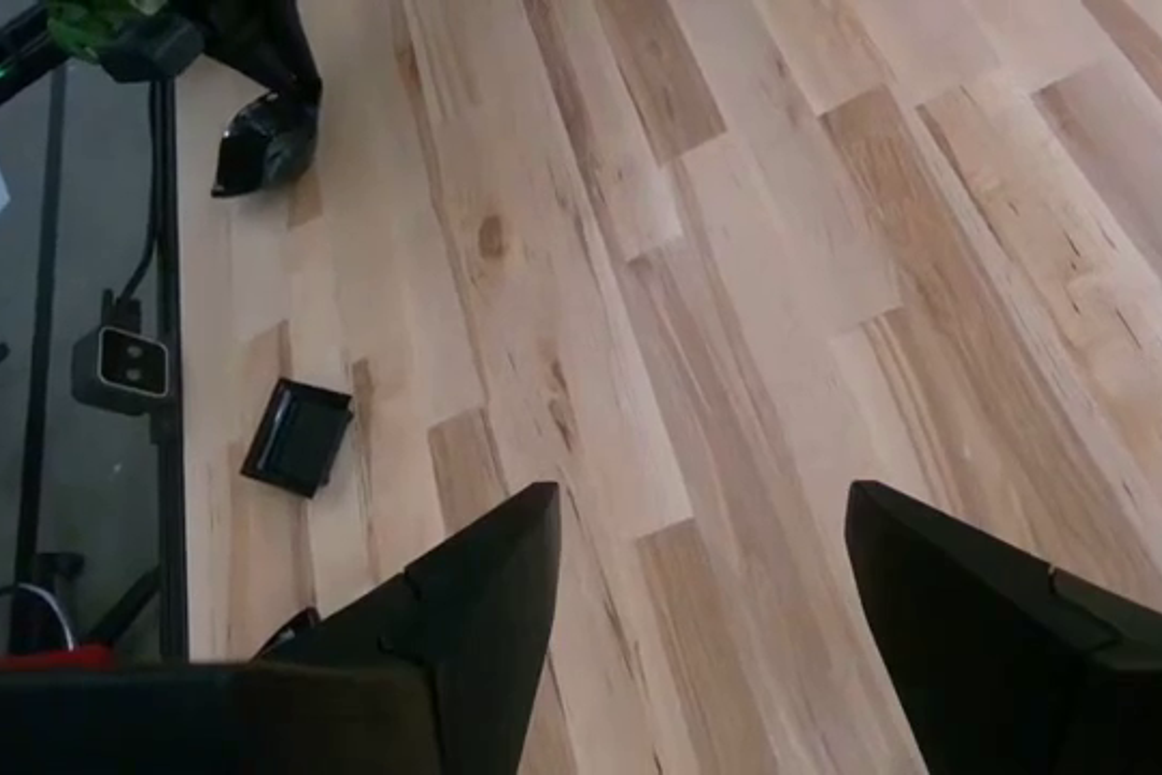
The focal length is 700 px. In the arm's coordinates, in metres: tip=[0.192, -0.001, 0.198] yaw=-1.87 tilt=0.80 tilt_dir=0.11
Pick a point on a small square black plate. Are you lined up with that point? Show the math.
Small square black plate: pixel (306, 418)
Going straight down, the gripper lands at: (865, 594)
Error right in the picture ≈ -0.303 m
Error up in the picture ≈ 0.104 m
Picture right, in the arm's axes = (cos(yaw), sin(yaw)) = (cos(-1.87), sin(-1.87)) = (-0.295, -0.956)
Picture up, in the arm's axes = (-sin(yaw), cos(yaw)) = (0.956, -0.295)
Move = error right × picture right + error up × picture up = -0.303 × (-0.295, -0.956) + 0.104 × (0.956, -0.295) = (0.189, 0.259) m
New position = tip + move = (0.192, -0.001) + (0.189, 0.259) = (0.381, 0.258) m
Length of the move = √(0.189² + 0.259²) = 0.321 m
Lined up (within 0.02 m)? 0.321 ≥ 0.02, so no
